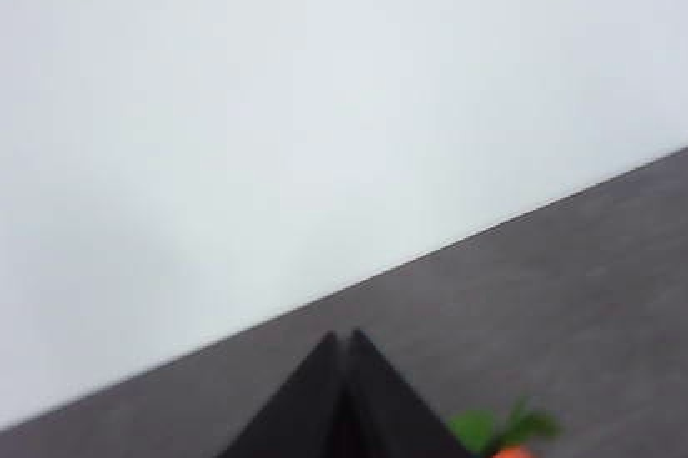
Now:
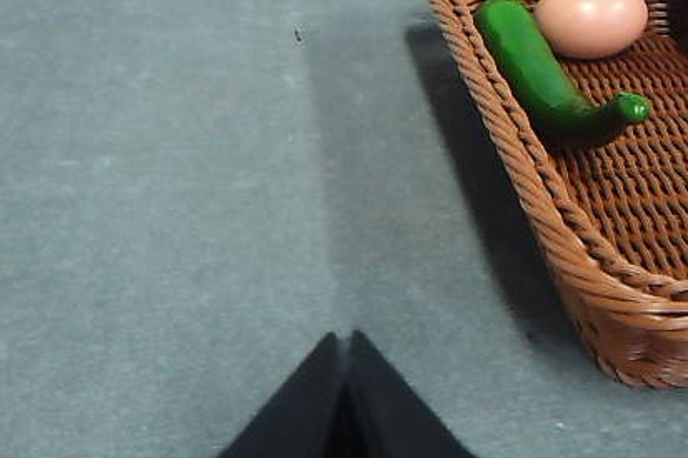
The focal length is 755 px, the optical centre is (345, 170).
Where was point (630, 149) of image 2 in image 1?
out of view
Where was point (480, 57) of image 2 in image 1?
out of view
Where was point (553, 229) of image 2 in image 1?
out of view
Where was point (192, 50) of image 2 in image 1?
out of view
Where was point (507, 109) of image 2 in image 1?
out of view
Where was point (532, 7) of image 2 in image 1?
out of view
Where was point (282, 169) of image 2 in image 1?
out of view
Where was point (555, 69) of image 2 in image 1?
out of view
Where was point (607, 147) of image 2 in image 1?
out of view
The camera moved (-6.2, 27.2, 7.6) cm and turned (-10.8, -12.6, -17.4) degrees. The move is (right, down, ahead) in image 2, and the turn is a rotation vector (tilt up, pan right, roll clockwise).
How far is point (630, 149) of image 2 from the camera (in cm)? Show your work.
Match in image 1: out of view, so can't triangulate
Depth by eye: about 35.1 cm
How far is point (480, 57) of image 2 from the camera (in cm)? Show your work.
Match in image 1: out of view, so can't triangulate
Depth by eye: about 31.3 cm
